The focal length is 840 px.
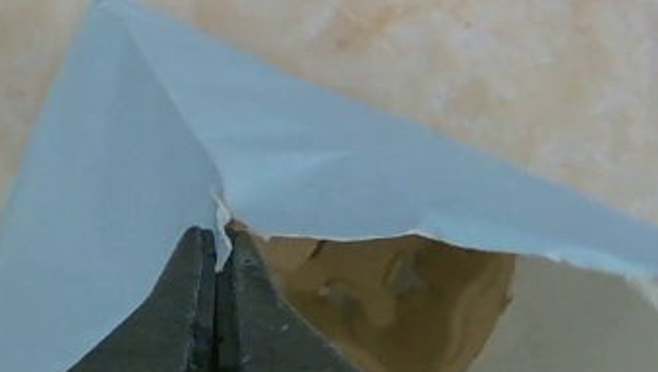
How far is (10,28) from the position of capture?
1.368ft

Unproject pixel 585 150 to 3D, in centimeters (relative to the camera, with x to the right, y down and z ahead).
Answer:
(15.4, -2.3, 53.6)

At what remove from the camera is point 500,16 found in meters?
0.535

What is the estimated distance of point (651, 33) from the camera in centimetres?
57.8

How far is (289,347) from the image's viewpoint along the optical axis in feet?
0.308

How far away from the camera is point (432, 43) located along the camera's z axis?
1.679 feet

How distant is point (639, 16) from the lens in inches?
22.76

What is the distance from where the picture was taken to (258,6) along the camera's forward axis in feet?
1.556

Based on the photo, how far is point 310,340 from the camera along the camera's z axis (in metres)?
0.096

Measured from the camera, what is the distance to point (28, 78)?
41.5 centimetres
